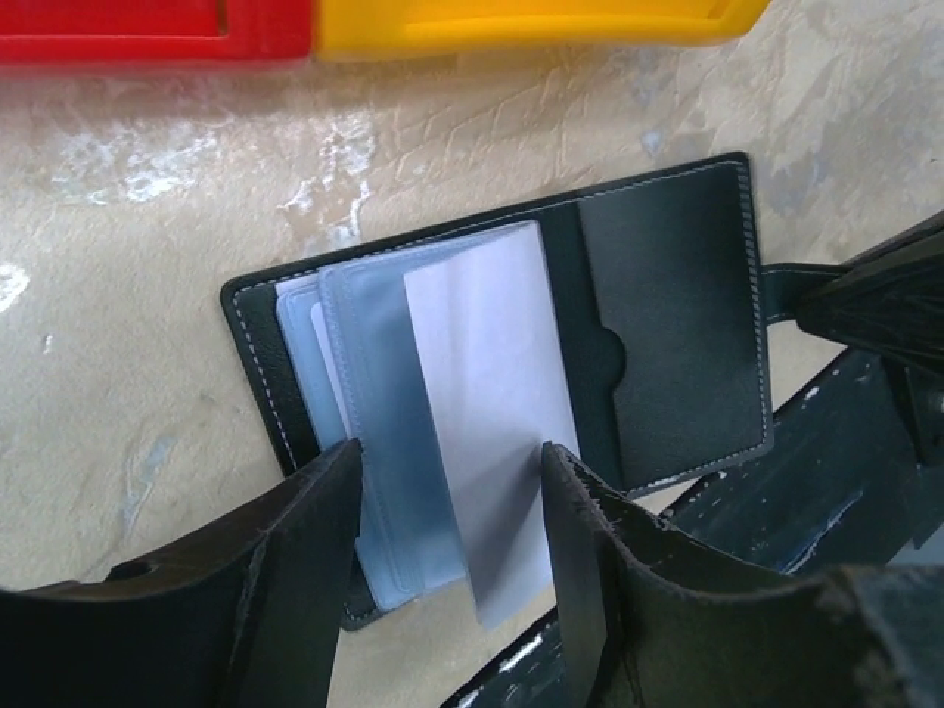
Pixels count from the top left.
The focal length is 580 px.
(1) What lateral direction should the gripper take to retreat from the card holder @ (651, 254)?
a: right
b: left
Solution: b
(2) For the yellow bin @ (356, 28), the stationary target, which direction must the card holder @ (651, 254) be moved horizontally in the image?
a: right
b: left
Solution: b
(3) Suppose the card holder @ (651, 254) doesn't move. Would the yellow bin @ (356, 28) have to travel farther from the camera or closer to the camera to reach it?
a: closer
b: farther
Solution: b
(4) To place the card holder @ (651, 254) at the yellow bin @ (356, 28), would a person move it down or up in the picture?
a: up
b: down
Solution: a
